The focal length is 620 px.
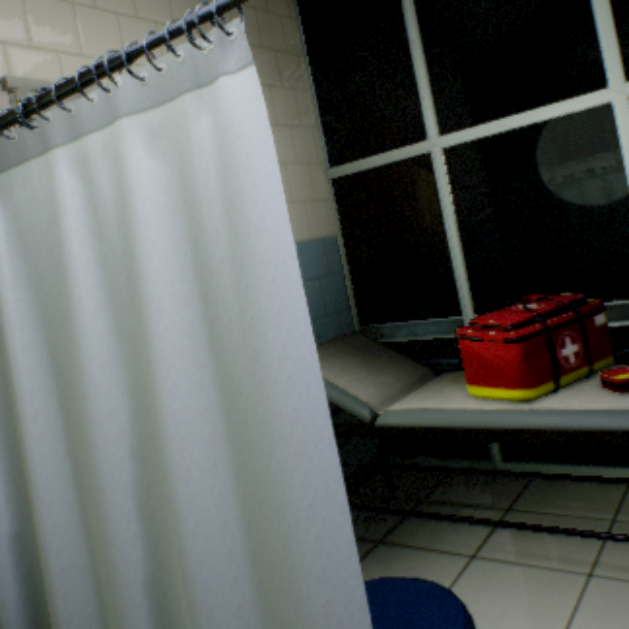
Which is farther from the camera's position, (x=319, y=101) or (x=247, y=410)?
(x=319, y=101)

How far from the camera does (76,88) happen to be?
40.5 inches

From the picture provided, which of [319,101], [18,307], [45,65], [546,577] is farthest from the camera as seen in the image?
[319,101]

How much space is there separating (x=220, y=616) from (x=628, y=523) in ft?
8.70

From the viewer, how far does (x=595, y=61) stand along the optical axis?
317cm

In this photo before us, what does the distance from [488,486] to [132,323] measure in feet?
10.4

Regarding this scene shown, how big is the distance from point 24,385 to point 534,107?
306 cm

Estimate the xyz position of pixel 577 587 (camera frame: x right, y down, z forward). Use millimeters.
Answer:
(1042, 1071, 2696)

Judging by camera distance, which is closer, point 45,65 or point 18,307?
point 18,307

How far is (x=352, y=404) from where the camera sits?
307 cm

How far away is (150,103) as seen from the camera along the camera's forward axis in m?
0.95

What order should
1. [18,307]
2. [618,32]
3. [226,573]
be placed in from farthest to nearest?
1. [618,32]
2. [18,307]
3. [226,573]

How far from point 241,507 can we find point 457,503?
9.35 ft

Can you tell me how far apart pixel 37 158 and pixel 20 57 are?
1666 millimetres

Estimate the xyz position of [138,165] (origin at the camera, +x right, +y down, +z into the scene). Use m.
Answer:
(-0.29, -0.25, 0.98)

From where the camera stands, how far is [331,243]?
416cm

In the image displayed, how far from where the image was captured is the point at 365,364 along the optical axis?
11.3ft

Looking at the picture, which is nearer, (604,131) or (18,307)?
(18,307)

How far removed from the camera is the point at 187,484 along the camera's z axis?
1.04 metres

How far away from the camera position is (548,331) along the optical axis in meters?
2.76

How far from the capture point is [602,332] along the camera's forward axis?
297 centimetres

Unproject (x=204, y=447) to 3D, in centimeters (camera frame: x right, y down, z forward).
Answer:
(-18, 21, 103)

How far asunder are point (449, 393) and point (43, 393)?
2.19m
